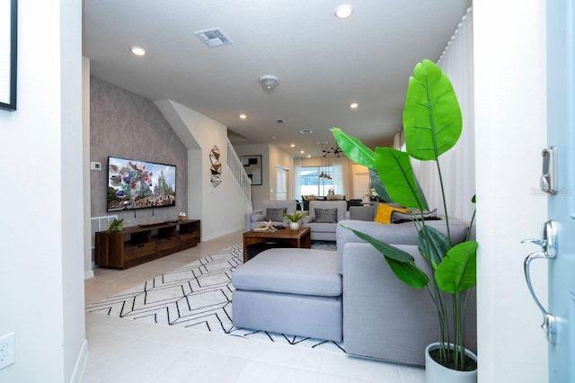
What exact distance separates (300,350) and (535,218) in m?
1.50

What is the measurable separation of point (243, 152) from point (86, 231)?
6.12 meters

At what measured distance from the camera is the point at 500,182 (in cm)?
83

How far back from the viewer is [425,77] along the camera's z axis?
891 millimetres

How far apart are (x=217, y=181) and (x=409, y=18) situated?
466 centimetres

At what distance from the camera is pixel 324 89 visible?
13.2 ft

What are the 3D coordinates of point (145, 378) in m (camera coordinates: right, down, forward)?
(-0.82, 1.08, 1.43)

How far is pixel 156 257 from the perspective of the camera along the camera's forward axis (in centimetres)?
398

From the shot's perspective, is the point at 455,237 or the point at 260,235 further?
the point at 260,235

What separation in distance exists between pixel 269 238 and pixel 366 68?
2.68 metres

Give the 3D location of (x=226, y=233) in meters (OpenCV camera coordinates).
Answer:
(-1.52, 1.04, 6.21)

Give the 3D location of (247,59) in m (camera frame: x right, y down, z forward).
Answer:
(-0.50, -1.63, 3.08)

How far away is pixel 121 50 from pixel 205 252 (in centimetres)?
314

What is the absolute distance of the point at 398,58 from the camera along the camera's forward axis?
3100 millimetres

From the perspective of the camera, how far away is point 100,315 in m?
2.15

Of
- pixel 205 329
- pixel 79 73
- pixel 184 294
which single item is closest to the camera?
pixel 79 73

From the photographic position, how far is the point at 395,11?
88.0 inches

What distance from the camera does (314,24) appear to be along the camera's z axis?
2.42 meters

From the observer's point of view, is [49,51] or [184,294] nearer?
[49,51]

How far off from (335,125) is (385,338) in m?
5.49

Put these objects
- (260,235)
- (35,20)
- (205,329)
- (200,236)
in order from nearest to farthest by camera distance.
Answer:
(35,20)
(205,329)
(260,235)
(200,236)

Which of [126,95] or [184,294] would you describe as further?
[126,95]

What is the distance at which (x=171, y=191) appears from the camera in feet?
15.9
